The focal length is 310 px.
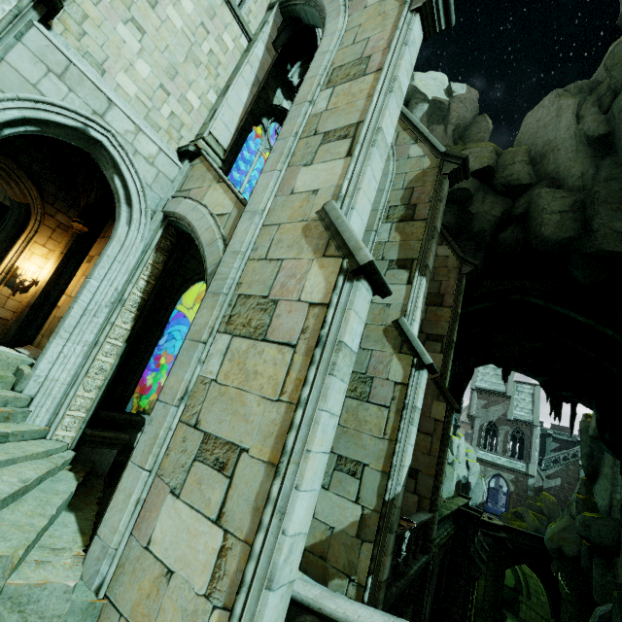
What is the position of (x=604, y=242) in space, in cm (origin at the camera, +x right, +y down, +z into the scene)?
(1063, -248, 1124)

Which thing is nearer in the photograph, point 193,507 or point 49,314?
point 193,507

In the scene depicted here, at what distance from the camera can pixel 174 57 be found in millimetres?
7980

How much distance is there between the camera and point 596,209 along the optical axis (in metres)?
11.4

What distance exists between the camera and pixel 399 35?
19.3 ft

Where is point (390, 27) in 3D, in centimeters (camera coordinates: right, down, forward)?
(156, -559, 614)

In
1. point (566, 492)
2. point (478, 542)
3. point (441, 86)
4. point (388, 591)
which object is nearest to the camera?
point (388, 591)

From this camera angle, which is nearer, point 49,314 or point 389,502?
point 389,502

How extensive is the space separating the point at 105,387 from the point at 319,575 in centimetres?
600

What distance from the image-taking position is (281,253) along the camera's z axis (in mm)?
4816

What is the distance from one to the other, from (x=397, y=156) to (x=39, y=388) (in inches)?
456

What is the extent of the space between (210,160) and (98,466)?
7345 mm

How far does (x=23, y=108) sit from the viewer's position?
5461 mm

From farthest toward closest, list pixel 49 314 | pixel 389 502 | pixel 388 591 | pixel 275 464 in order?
pixel 49 314 > pixel 388 591 > pixel 389 502 > pixel 275 464

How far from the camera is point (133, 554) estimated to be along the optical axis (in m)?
3.76

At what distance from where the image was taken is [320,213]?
470 cm

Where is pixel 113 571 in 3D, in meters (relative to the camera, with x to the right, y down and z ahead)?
(-2.39, 3.15, 3.76)

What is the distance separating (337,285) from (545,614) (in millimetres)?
42731

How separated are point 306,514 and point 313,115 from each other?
6658 mm

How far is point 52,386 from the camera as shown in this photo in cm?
615

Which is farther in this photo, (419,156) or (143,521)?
(419,156)

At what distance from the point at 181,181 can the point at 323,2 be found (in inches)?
237

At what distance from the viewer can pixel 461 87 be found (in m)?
18.7
